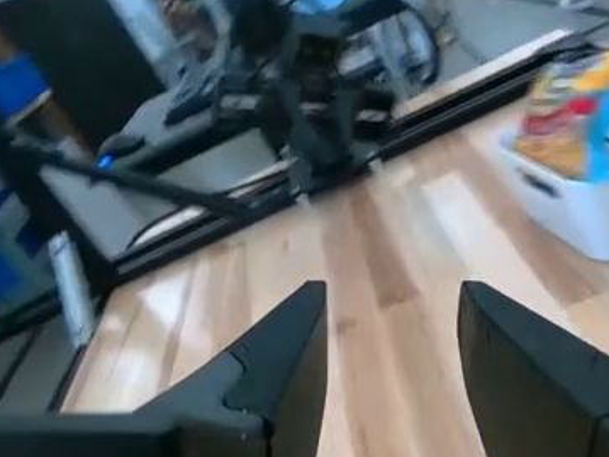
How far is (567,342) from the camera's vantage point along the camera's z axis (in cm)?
7.5

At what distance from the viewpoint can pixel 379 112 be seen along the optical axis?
1.914 feet

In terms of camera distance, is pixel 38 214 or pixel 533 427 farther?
pixel 38 214

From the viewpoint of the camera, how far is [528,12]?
362.7cm

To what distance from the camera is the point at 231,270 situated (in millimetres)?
683

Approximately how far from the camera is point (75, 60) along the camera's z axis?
323.3 cm

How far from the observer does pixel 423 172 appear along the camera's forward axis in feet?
2.17

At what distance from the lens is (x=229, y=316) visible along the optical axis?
1.974ft

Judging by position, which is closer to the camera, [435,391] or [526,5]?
[435,391]

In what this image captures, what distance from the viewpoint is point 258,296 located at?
0.61 m

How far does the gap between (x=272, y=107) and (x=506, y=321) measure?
480 mm

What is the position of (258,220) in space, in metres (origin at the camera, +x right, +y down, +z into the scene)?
(-0.062, -0.012, 0.766)

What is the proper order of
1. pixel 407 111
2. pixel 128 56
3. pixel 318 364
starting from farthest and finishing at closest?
pixel 128 56 > pixel 407 111 > pixel 318 364

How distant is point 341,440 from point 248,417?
0.36 m

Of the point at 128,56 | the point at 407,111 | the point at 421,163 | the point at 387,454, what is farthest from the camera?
the point at 128,56

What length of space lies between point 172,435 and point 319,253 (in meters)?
0.58

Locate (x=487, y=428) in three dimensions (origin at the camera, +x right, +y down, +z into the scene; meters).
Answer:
(0.030, 0.033, 0.088)

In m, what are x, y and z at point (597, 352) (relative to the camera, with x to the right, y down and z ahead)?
(0.040, 0.017, 0.072)

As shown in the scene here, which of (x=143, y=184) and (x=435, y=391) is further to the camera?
(x=143, y=184)

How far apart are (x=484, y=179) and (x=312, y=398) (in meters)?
0.54

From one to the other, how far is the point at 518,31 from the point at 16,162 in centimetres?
340.9

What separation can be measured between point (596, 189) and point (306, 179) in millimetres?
413

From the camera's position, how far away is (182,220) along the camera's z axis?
82.8 cm
